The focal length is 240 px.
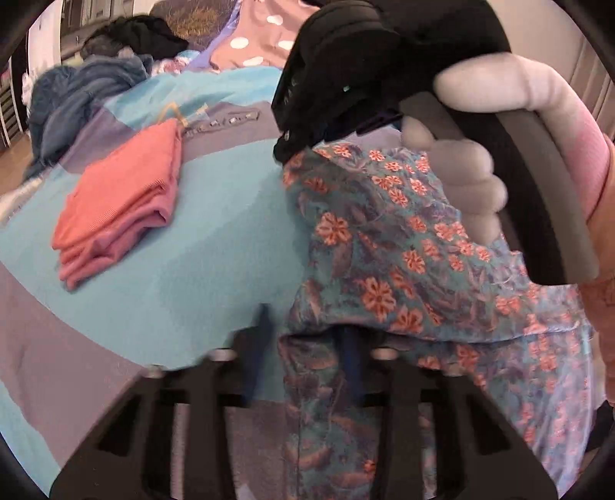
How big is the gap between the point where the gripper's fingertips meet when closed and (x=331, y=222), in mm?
54

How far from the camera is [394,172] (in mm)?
221

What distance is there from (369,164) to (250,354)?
0.664 ft

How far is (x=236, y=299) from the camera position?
0.135 meters

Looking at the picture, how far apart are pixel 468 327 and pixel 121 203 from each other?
13.32 inches

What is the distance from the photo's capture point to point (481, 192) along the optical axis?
0.072 m

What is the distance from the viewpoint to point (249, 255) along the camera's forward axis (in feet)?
0.509

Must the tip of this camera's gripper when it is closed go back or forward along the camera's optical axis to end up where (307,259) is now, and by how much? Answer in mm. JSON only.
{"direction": "forward", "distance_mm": 21}

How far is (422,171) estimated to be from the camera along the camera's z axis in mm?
239

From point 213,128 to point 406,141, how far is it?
321 mm

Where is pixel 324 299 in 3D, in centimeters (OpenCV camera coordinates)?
(0.9, 2.3, 10.9)

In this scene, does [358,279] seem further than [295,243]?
No

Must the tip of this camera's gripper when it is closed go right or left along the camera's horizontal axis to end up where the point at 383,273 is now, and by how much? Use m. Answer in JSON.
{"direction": "right", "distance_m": 0.043}

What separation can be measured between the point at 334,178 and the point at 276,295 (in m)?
0.091

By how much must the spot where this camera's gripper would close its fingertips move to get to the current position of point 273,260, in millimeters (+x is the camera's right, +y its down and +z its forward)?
(-20, -28, 21)

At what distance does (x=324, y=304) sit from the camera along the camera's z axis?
0.351 ft

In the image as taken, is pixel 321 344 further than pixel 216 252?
No

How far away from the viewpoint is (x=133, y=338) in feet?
0.390

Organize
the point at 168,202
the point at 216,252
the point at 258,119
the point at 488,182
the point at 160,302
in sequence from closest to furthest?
the point at 488,182 → the point at 160,302 → the point at 216,252 → the point at 168,202 → the point at 258,119

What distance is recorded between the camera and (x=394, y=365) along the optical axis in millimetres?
75

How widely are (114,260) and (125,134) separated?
0.380 meters

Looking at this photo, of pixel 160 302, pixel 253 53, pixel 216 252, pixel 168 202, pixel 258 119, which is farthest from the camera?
pixel 253 53

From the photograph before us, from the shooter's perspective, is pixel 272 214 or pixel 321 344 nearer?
pixel 321 344

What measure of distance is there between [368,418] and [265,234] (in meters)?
0.132

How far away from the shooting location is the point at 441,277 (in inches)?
5.90

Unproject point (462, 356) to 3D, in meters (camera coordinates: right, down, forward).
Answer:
(0.101, 0.068, 0.116)

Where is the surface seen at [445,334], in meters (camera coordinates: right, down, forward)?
(0.084, 0.050, 0.117)
